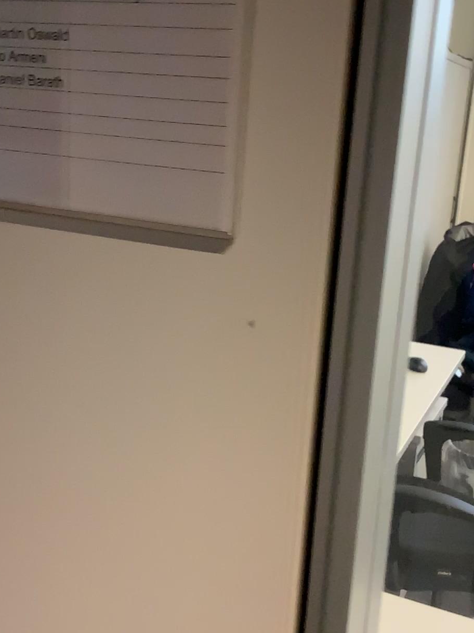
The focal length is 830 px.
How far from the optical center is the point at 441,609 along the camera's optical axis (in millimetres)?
1888

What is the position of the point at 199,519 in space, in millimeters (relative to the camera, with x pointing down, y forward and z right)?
(120, 496, -22)

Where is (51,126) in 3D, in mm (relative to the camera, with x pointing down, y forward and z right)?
(-113, 496, -110)

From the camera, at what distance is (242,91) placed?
0.43 m

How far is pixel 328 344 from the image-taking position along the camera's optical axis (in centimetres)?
45

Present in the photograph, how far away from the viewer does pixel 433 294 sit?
194cm

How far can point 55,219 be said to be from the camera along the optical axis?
50 cm

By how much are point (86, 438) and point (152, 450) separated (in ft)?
0.15

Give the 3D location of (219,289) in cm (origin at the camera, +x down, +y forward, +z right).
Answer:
(-1, 46, -1)

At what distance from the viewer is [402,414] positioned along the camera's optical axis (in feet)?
3.43

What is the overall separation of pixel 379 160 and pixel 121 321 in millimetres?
178

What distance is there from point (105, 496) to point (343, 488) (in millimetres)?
153

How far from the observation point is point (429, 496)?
6.84 feet

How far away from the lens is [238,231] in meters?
0.45

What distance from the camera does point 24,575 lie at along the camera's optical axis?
22.3 inches

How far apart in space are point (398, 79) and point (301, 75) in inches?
2.1

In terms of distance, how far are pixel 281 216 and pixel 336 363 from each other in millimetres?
85
